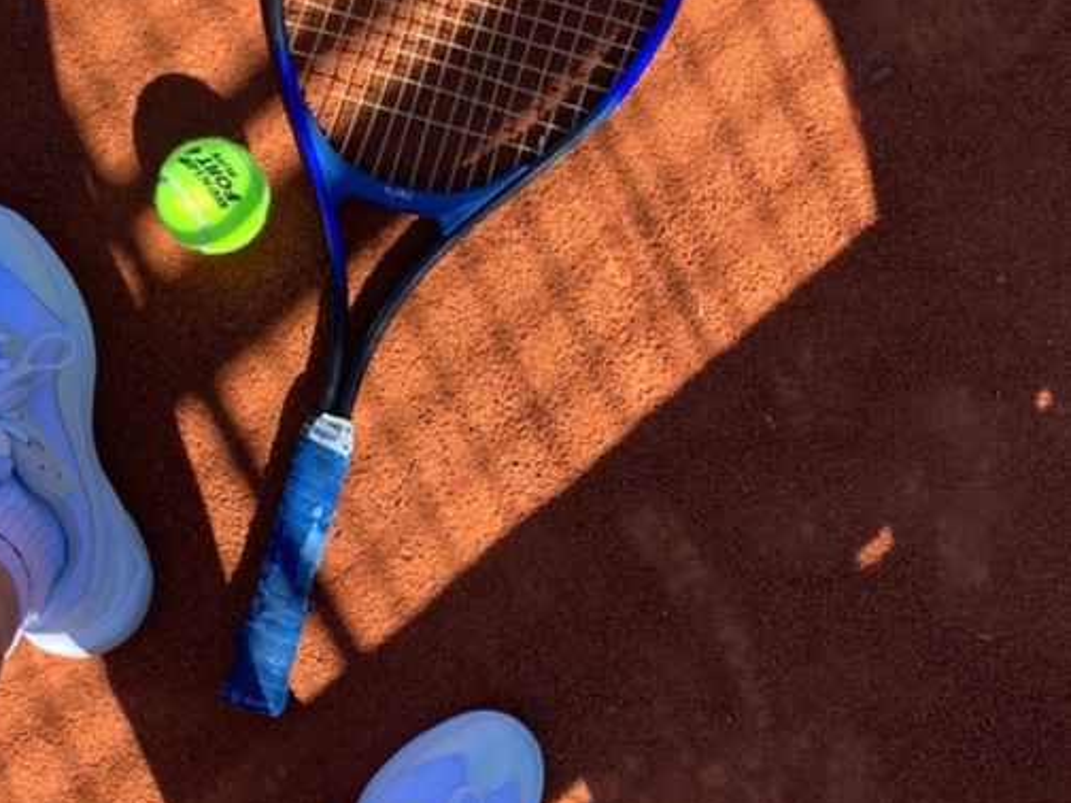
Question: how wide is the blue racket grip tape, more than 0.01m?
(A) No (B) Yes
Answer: B

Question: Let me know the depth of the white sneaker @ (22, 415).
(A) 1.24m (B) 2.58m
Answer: A

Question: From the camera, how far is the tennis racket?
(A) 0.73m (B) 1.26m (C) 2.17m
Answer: B

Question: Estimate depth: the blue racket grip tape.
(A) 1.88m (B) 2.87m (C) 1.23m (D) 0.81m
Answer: C

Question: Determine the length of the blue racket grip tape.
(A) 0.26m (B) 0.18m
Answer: B

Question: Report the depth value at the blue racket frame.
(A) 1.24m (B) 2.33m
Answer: A

